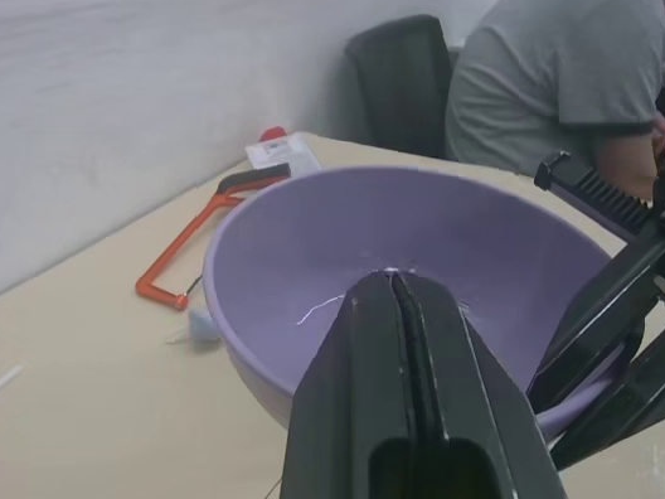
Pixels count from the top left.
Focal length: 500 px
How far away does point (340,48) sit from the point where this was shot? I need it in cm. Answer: 82.6 centimeters
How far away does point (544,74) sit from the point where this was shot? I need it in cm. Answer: 78.7 centimeters
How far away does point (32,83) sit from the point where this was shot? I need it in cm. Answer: 49.0 centimeters
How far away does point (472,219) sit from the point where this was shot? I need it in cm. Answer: 20.5 centimeters
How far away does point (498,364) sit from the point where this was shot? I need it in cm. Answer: 6.7 centimeters
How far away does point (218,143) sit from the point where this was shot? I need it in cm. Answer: 67.7 centimeters
